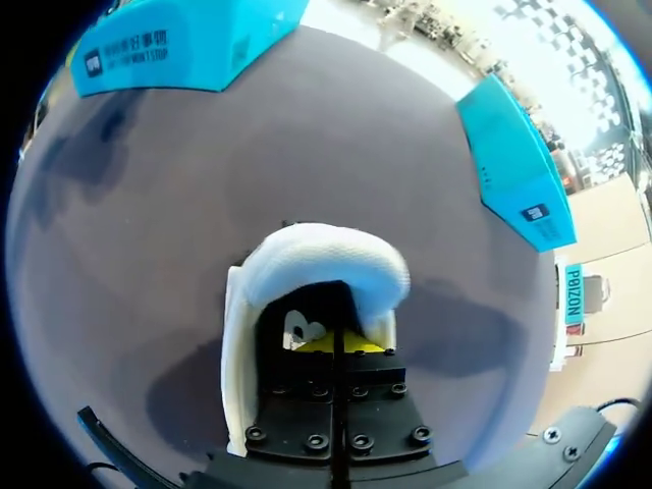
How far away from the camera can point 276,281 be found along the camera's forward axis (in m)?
0.058

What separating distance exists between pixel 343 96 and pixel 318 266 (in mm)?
271

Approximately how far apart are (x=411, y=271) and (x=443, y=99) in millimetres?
430

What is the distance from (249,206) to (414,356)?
208mm

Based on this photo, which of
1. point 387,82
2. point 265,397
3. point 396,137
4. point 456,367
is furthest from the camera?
point 387,82

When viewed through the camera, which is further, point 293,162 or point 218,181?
point 293,162

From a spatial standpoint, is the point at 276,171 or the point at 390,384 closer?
the point at 390,384

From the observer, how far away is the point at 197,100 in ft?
0.501

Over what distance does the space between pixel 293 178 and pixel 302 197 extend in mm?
19

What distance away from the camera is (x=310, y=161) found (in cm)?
18.9

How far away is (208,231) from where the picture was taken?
0.468ft

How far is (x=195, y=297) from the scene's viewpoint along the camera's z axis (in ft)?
0.424

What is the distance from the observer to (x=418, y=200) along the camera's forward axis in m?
0.233

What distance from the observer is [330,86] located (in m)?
0.226

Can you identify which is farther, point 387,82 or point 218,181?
point 387,82

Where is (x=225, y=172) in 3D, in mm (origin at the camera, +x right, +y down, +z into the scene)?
(-98, -66, 156)

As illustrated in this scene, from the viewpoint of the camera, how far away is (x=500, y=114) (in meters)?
0.252

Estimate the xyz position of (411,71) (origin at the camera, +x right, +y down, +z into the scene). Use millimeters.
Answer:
(160, -406, 341)

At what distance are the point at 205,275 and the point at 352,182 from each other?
0.155 meters

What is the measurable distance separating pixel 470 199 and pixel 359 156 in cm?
19.8

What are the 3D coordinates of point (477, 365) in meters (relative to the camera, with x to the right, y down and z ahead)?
(0.195, 0.163, 0.227)

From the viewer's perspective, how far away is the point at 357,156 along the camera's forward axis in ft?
0.695

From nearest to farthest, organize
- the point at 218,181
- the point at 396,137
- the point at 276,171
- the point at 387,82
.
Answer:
1. the point at 218,181
2. the point at 276,171
3. the point at 396,137
4. the point at 387,82
